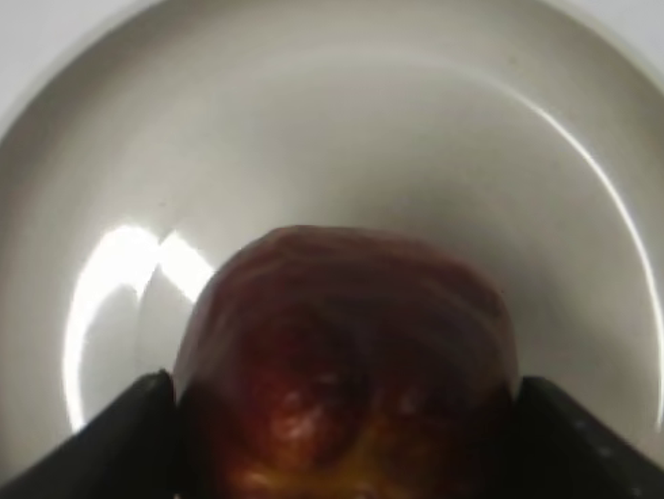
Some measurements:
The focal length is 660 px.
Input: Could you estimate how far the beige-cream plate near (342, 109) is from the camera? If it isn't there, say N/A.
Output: 19.0 centimeters.
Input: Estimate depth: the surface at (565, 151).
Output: 19.1 centimeters.
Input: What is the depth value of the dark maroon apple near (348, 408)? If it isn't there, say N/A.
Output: 9.3 centimeters.
